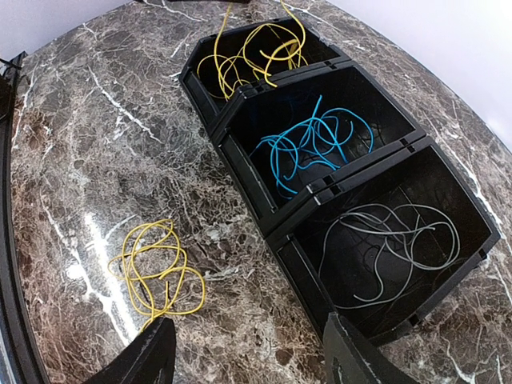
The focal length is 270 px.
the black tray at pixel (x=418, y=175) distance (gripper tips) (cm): 23.9
